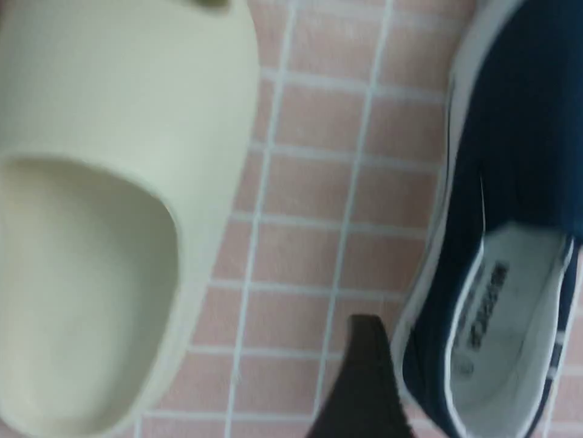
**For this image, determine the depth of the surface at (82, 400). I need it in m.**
About 0.275 metres from the camera.

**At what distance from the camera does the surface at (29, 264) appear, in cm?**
That's 24.6 centimetres.

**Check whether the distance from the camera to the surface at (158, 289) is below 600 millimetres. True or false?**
True

